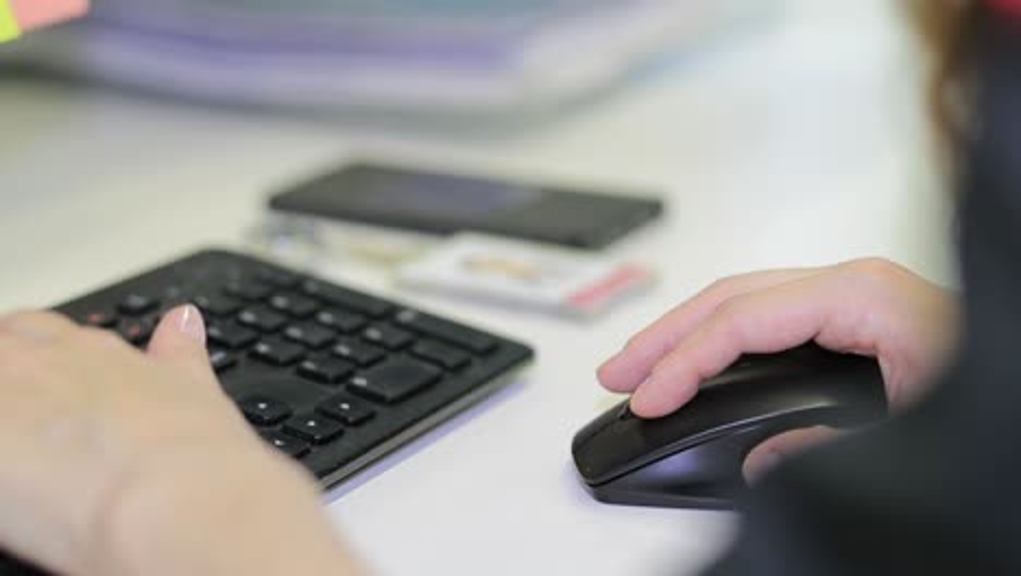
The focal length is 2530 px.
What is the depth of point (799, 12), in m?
1.224
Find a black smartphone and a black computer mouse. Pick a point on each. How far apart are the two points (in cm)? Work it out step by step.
Black smartphone: at (467, 206), depth ≈ 94.8 cm
Black computer mouse: at (725, 428), depth ≈ 71.6 cm
Difference across the image ≈ 10.4 cm
Depth difference = 94.8 - 71.6 = 23.2 cm
Distance = sqrt(difference across the image^2 + depth difference^2) = sqrt(10.4^2 + 23.2^2) = 25.4 cm
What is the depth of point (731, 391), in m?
0.725
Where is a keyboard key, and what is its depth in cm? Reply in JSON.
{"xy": [446, 330], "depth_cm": 80.3}
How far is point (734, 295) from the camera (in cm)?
75.5
